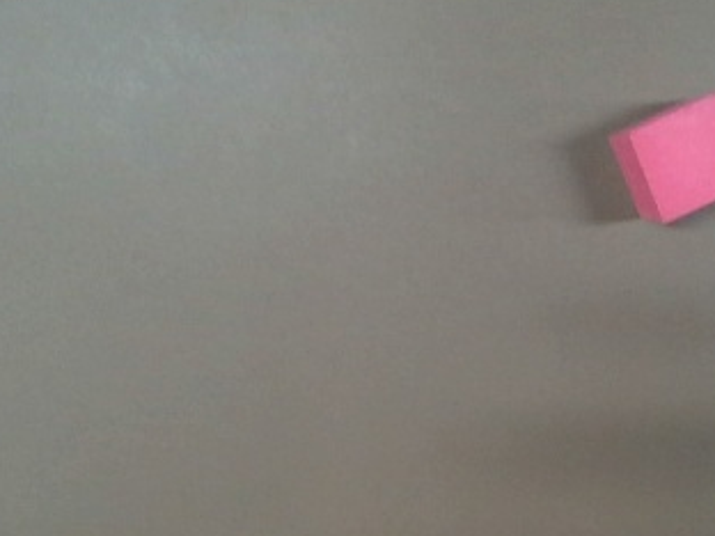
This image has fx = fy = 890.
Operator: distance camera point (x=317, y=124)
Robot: 59.4cm
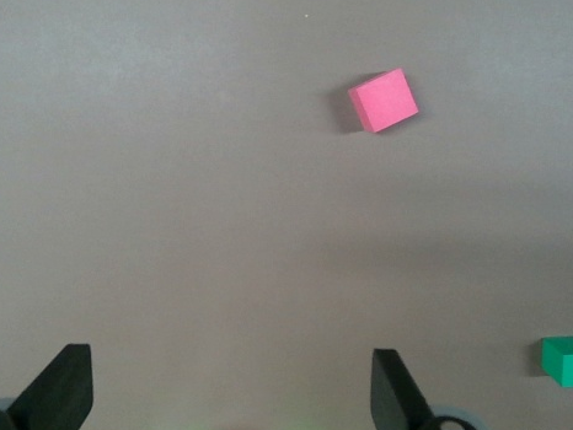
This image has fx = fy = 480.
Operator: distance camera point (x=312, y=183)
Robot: 66.1cm
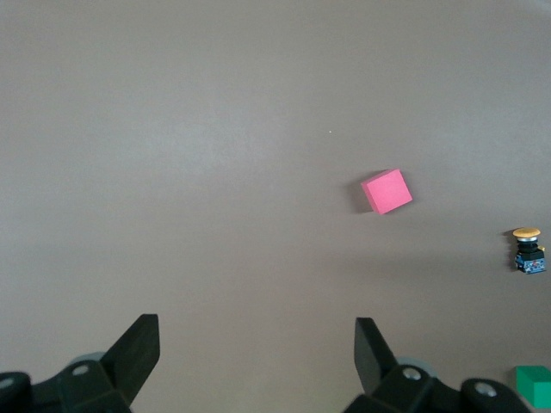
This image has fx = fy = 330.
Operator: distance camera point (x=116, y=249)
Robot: 68.4cm
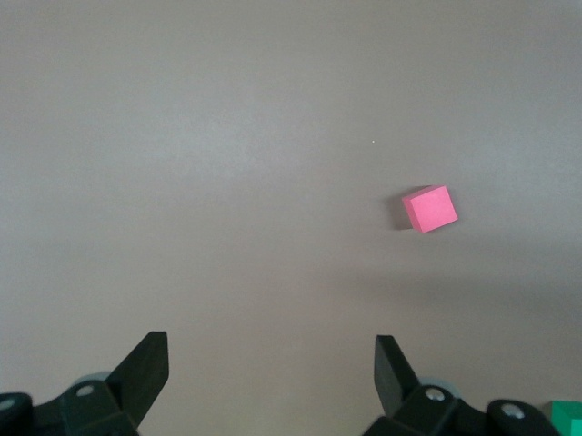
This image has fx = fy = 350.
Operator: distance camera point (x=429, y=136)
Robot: 60.6cm
